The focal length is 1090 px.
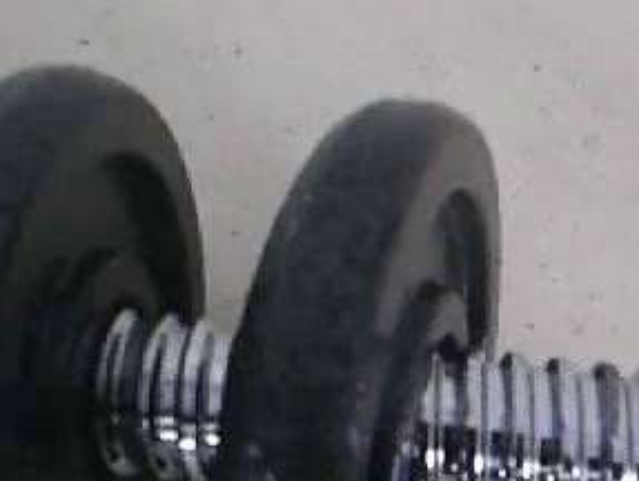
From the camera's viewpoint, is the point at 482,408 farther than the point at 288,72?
No

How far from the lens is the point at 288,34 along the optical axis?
25.0cm

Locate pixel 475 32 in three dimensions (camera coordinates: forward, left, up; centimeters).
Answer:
(24.4, -3.5, 4.6)

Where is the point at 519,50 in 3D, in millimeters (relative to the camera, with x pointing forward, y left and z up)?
(240, -44, 42)

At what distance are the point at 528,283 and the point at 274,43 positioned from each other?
8.2 centimetres

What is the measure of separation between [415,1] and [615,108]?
0.053 m

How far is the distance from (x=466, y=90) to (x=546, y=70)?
0.71 inches

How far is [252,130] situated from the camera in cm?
23.8

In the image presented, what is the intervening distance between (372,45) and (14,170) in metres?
0.142

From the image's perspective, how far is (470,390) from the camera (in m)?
0.122

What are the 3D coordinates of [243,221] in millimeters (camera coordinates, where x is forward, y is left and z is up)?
(227, 15, 4)

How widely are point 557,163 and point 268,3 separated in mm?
78

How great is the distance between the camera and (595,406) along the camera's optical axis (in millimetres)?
120

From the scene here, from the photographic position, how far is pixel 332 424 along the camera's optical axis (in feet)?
0.324

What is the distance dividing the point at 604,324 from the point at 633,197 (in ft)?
0.097

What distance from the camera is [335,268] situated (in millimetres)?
106

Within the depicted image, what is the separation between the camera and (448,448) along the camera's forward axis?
11.9 cm

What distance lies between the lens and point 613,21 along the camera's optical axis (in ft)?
0.793

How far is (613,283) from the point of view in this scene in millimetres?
209
